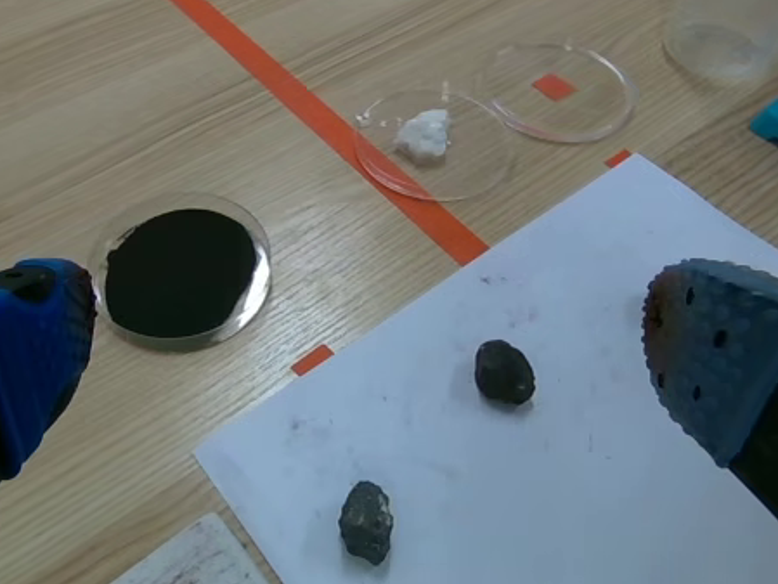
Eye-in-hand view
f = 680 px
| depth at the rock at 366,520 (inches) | 9.9 |
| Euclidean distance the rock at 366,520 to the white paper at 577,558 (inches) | 3.4 |
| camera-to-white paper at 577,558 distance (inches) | 10.3 |
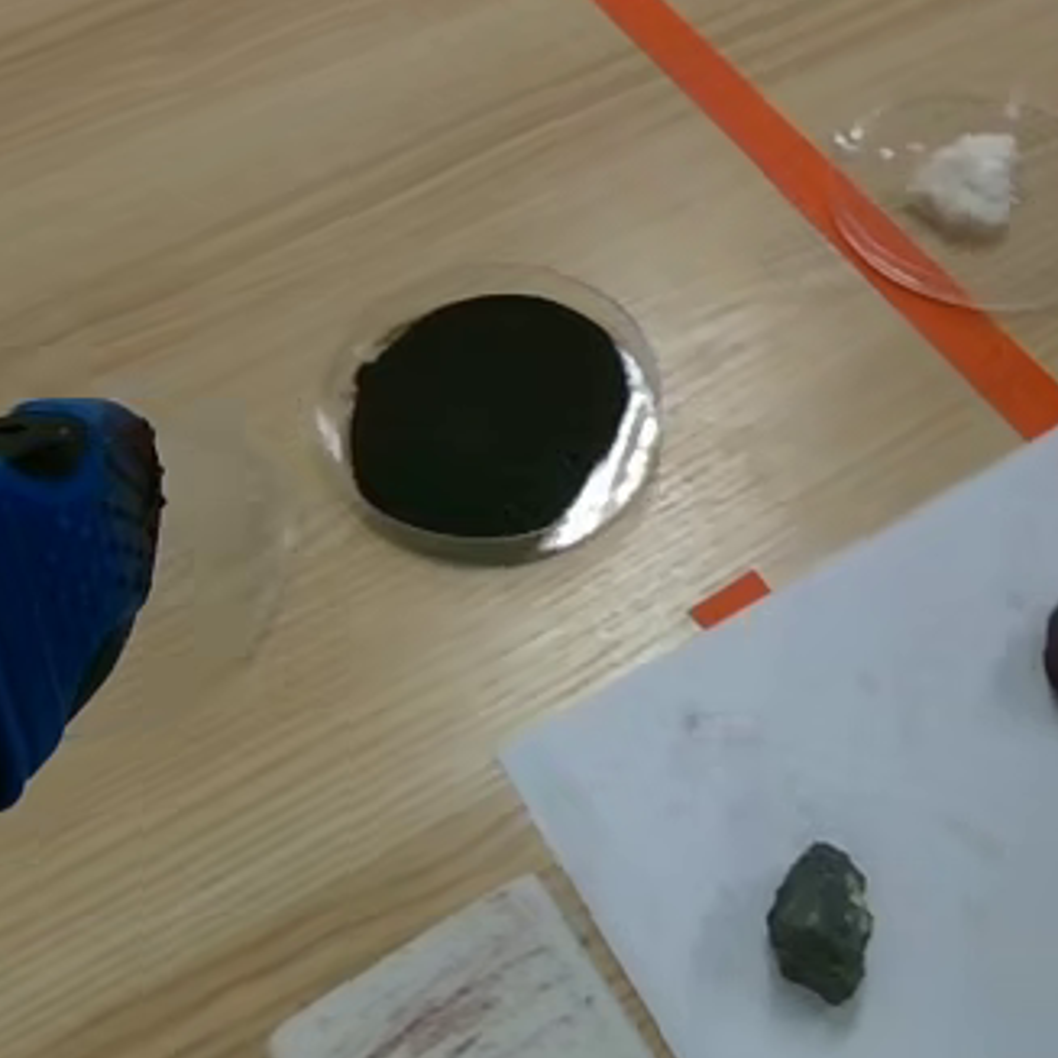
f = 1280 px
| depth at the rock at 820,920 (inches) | 9.6 |
